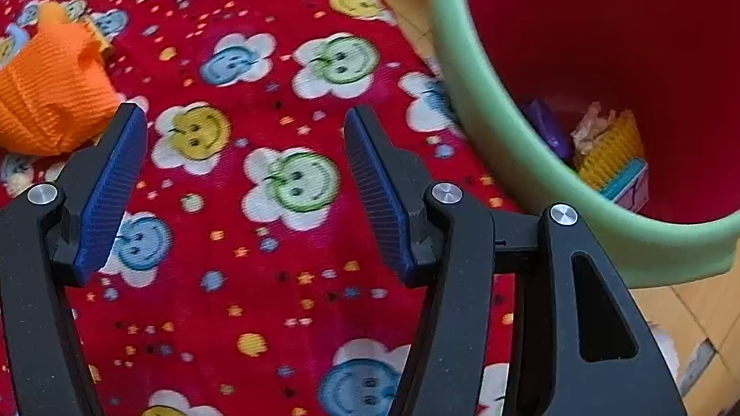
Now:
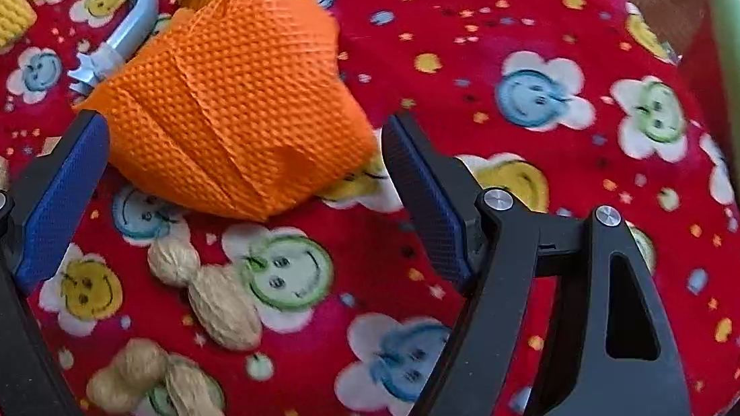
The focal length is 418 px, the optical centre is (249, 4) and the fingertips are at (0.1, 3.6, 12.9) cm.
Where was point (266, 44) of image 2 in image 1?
[45, 54]
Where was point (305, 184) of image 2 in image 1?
[71, 128]
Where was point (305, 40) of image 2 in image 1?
[63, 49]
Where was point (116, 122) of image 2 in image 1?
out of view
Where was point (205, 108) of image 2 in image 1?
[21, 90]
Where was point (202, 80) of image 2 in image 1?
[19, 77]
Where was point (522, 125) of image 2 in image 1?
[214, 84]
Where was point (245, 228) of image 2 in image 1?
[56, 163]
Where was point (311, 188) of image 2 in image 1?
[75, 130]
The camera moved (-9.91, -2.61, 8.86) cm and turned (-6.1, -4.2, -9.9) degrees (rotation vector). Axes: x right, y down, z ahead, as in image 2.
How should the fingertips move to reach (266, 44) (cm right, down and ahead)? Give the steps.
Match in image 1: (45, 54)
Lens distortion: too large to triangulate
Depth: about 12.0 cm
Right of the camera = (x - centre x) * depth / focal length = (266 - 249) * 12.0 / 418 = 0.5 cm
Down from the camera = (y - centre y) * depth / focal length = (44 - 4) * 12.0 / 418 = 1.1 cm
From the fingertips = (right, down, depth) - fingertips = (0.5, 1.1, 12.0) - (0.1, 3.6, 12.9) = (0.4, -2.5, -0.9) cm
Between the fingers? no
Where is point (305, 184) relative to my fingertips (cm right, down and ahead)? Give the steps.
Match in image 1: (71, 128)
Lens distortion: too large to triangulate
Depth: about 11.4 cm
Right of the camera: about 1.7 cm
Down from the camera: about 5.3 cm
From the fingertips = (right, down, depth) - fingertips = (1.7, 5.3, 11.4) - (0.1, 3.6, 12.9) = (1.6, 1.7, -1.5) cm
Between the fingers? maybe
